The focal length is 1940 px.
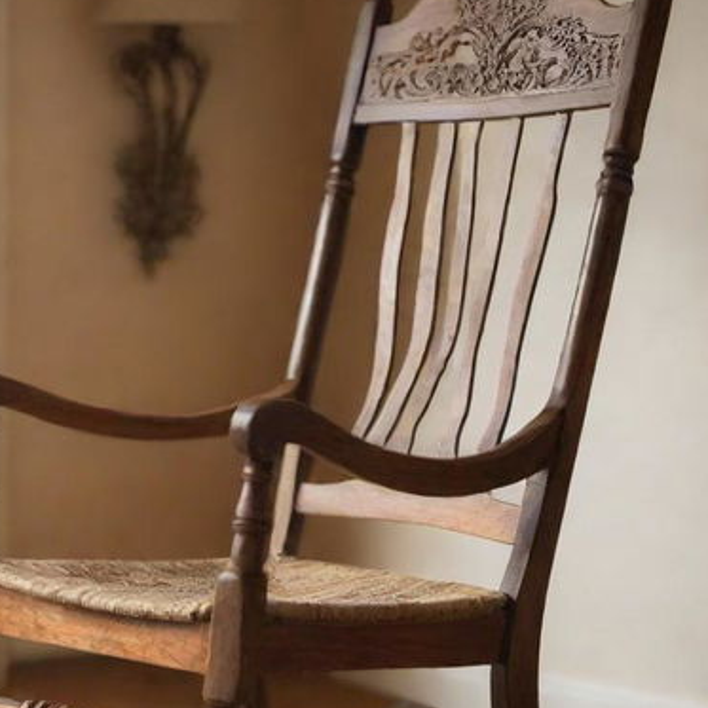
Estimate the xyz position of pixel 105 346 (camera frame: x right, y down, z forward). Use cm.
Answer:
(-50, -2, 388)

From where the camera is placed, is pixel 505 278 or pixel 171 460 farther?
pixel 171 460

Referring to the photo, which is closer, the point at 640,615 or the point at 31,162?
the point at 640,615

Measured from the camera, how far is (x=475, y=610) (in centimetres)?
235

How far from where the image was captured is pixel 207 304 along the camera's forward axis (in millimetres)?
4014

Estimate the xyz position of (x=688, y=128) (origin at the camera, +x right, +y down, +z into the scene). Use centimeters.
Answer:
(52, -35, 309)

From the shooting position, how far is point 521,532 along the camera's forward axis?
2.44m

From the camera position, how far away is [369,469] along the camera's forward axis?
2.21 m

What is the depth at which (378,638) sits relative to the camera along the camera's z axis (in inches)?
87.9

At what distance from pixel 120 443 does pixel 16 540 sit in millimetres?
305

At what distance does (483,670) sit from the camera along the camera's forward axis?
3415 millimetres

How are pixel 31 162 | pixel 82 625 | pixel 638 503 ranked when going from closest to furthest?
1. pixel 82 625
2. pixel 638 503
3. pixel 31 162

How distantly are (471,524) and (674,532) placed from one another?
69 cm

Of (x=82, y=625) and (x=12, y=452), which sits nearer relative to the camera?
(x=82, y=625)

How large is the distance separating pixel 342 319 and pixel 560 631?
2.75ft

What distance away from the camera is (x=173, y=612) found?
213cm

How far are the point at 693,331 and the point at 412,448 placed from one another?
63 centimetres

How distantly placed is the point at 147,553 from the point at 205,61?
3.30ft

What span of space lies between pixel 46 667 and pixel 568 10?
184 centimetres

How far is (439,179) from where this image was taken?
2.75 m

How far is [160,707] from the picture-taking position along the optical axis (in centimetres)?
351

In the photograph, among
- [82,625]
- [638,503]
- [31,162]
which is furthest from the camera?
[31,162]

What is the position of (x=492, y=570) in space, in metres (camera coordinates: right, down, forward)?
(0.25, 0.38, 3.44)
